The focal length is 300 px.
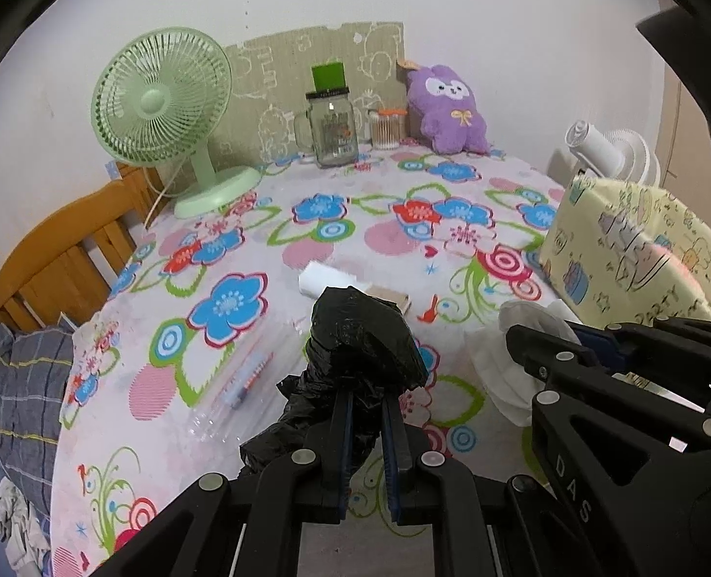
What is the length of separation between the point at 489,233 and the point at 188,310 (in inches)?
12.39

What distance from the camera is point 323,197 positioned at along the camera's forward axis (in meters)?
0.394

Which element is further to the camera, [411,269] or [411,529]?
[411,269]

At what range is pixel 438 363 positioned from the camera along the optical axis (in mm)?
187

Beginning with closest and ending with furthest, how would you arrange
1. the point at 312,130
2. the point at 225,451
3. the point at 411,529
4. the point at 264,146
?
the point at 411,529 → the point at 225,451 → the point at 312,130 → the point at 264,146

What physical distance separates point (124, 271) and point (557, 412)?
1.654 feet

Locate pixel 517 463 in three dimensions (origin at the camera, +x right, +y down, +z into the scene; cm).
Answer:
(9.2, 9.6, 12.9)

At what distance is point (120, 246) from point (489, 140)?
36.93 inches

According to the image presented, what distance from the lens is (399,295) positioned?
0.719 ft

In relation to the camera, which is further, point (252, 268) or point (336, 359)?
point (252, 268)

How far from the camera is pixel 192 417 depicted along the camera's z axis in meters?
0.175

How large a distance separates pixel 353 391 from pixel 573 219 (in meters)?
0.198

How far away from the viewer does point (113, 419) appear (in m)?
0.175

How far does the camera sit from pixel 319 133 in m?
0.442

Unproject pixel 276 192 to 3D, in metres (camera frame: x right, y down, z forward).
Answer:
(-0.123, -0.151, 0.439)

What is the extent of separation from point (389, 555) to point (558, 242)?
0.245 meters

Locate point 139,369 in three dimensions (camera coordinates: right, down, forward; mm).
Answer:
(-197, 67, 213)

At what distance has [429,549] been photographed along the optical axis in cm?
10.3

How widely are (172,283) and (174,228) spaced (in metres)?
0.175

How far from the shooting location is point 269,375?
194mm

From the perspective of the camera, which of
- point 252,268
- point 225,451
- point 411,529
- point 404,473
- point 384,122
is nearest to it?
point 404,473

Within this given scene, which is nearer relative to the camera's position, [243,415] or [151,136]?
[243,415]

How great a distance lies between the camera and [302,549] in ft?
0.360
